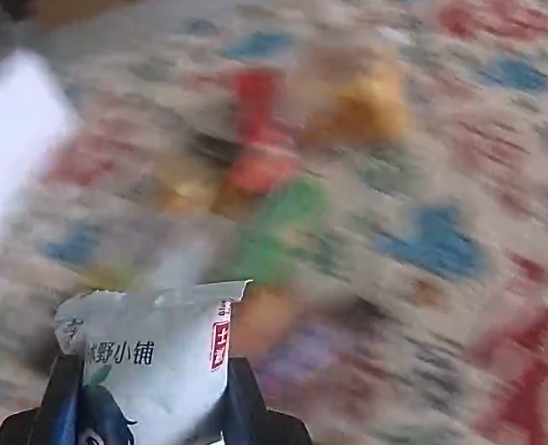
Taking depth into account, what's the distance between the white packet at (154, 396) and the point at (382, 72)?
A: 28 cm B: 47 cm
A: 28 cm
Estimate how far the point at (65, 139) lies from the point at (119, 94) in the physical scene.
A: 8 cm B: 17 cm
A: 8 cm
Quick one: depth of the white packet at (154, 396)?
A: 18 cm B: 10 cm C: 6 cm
B: 10 cm
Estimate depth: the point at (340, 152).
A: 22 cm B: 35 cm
B: 35 cm
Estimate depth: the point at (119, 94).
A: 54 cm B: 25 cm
A: 54 cm
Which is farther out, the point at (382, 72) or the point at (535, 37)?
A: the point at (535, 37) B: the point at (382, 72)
A: the point at (535, 37)
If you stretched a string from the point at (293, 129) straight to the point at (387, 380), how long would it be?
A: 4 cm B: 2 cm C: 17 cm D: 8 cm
C: 17 cm
